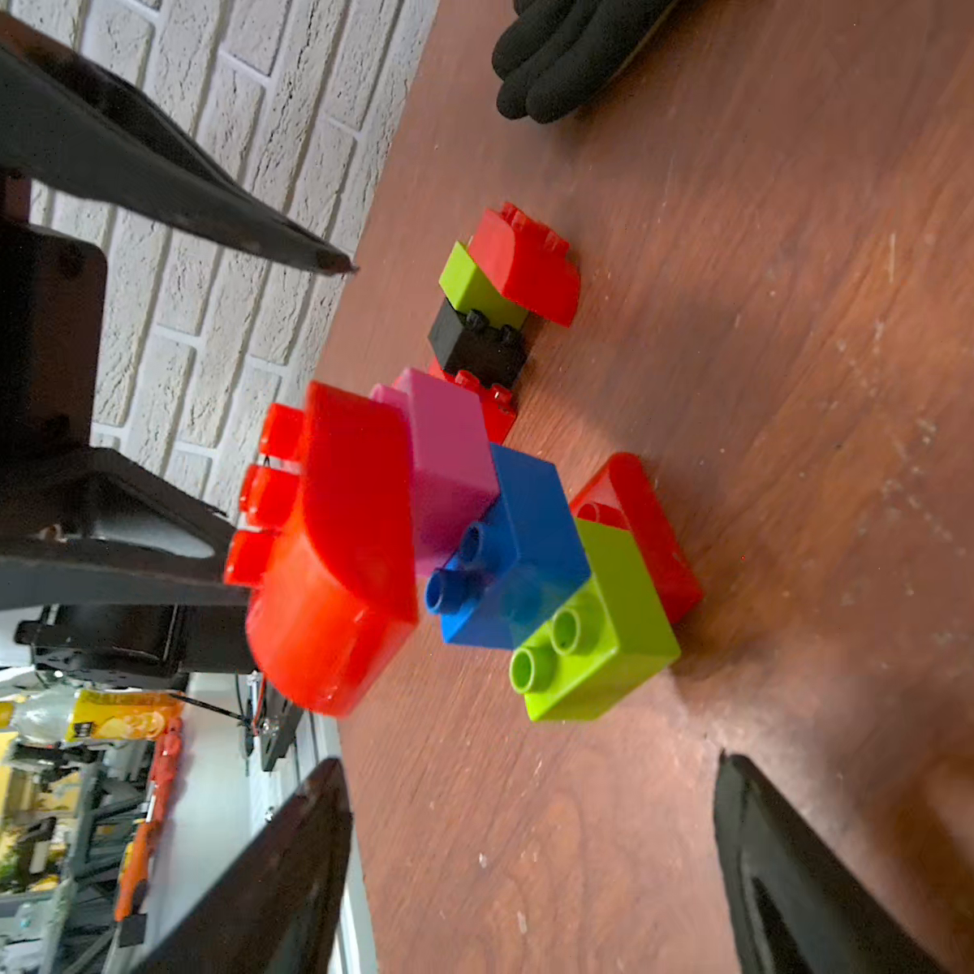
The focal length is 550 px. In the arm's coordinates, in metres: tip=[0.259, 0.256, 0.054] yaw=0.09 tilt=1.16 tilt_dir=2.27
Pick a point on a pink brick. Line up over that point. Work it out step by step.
Pink brick: at (450, 455)
Where the gripper would land: (710, 774)
Error right in the image ≈ -0.007 m
Error up in the image ≈ 0.057 m
Image right, in the arm's axes = (cos(yaw), sin(yaw)) = (cos(0.09), sin(0.09)) = (0.996, 0.090)
Image up, in the arm's axes = (-sin(yaw), cos(yaw)) = (-0.090, 0.996)
Move = error right * image right + error up * image up = -0.007 * (0.996, 0.090) + 0.057 * (-0.090, 0.996) = (-0.012, 0.056) m
Target = tip + move = (0.259, 0.256) + (-0.012, 0.056) = (0.247, 0.312) m
Length of the move = sqrt((-0.012)^2 + 0.056^2) = 0.057 m
Lined up already (within 0.02 m)? 0.057 >= 0.02, so no
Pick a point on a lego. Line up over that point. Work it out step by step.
Lego: at (469, 553)
Where the gripper would land: (710, 774)
Error right in the image ≈ -0.013 m
Error up in the image ≈ 0.040 m
Image right, in the arm's axes = (cos(yaw), sin(yaw)) = (cos(0.09), sin(0.09)) = (0.996, 0.090)
Image up, in the arm's axes = (-sin(yaw), cos(yaw)) = (-0.090, 0.996)
Move = error right * image right + error up * image up = -0.013 * (0.996, 0.090) + 0.040 * (-0.090, 0.996) = (-0.017, 0.039) m
Target = tip + move = (0.259, 0.256) + (-0.017, 0.039) = (0.242, 0.295) m
Length of the move = sqrt((-0.017)^2 + 0.039^2) = 0.043 m
Lined up already (within 0.02 m)? 0.043 >= 0.02, so no
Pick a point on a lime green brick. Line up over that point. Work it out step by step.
Lime green brick: at (601, 639)
Where the gripper would land: (710, 774)
Error right in the image ≈ 0.003 m
Error up in the image ≈ 0.025 m
Image right, in the arm's axes = (cos(yaw), sin(yaw)) = (cos(0.09), sin(0.09)) = (0.996, 0.090)
Image up, in the arm's axes = (-sin(yaw), cos(yaw)) = (-0.090, 0.996)
Move = error right * image right + error up * image up = 0.003 * (0.996, 0.090) + 0.025 * (-0.090, 0.996) = (0.001, 0.025) m
Target = tip + move = (0.259, 0.256) + (0.001, 0.025) = (0.260, 0.281) m
Length of the move = sqrt(0.001^2 + 0.025^2) = 0.025 m
Lined up already (within 0.02 m)? 0.025 >= 0.02, so no
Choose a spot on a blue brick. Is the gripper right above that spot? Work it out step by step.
Blue brick: at (527, 548)
Where the gripper would land: (710, 774)
Error right in the image ≈ 0.001 m
Error up in the image ≈ 0.040 m
Image right, in the arm's axes = (cos(yaw), sin(yaw)) = (cos(0.09), sin(0.09)) = (0.996, 0.090)
Image up, in the arm's axes = (-sin(yaw), cos(yaw)) = (-0.090, 0.996)
Move = error right * image right + error up * image up = 0.001 * (0.996, 0.090) + 0.040 * (-0.090, 0.996) = (-0.003, 0.040) m
Target = tip + move = (0.259, 0.256) + (-0.003, 0.040) = (0.256, 0.296) m
Length of the move = sqrt((-0.003)^2 + 0.040^2) = 0.040 m
Lined up (within 0.02 m)? 0.040 >= 0.02, so no
